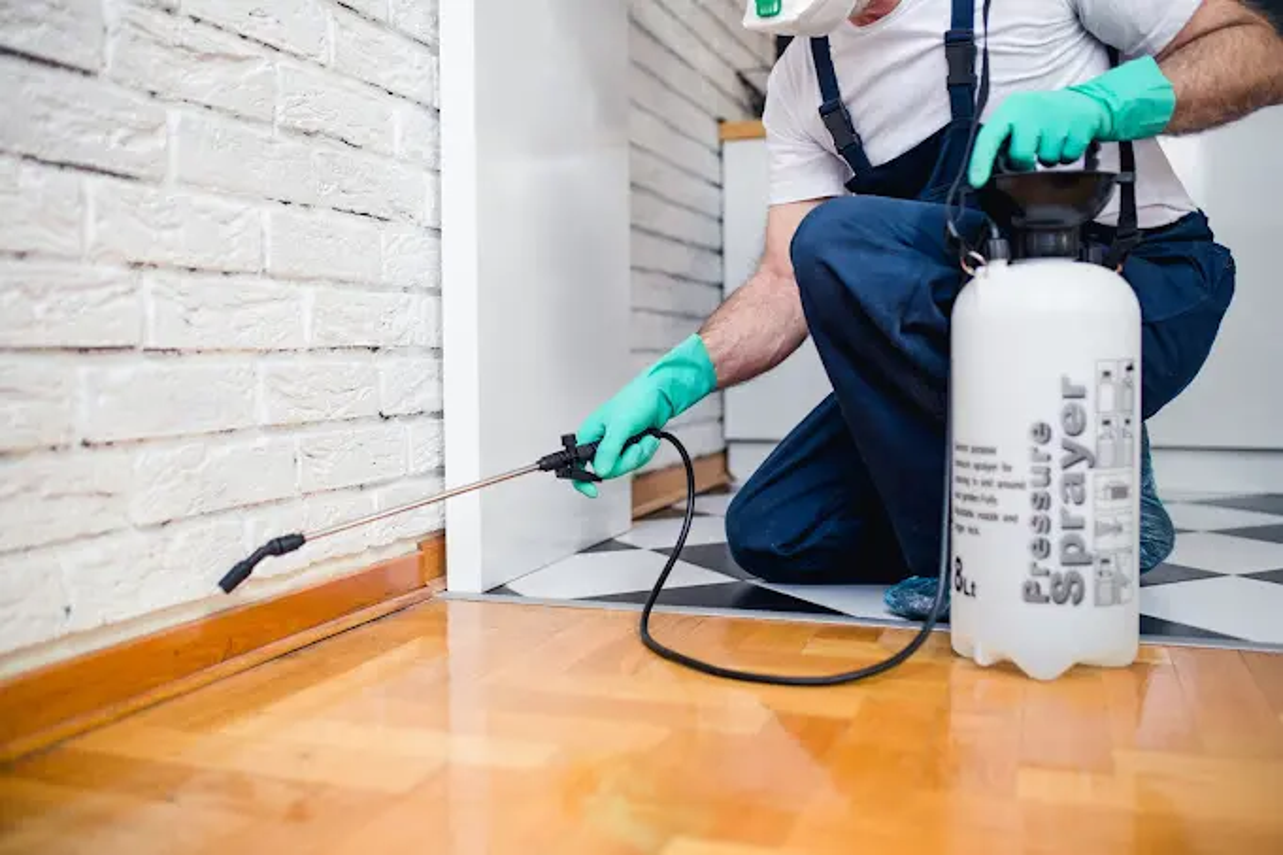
For a two-finger grasp, how wide is the white plastic tank at (1048, 440)? Roughly is fine. Tell me briefly. -> Around 19cm, I'd say.
How far off is the white plastic tank at (1048, 440) from whoever took this picture? Roughly is fine. Answer in a sentence. -> Its depth is about 163cm.
What's the overall length of the white plastic tank at (1048, 440)? Roughly is fine. Tell me briefly. -> Approximately 53cm.
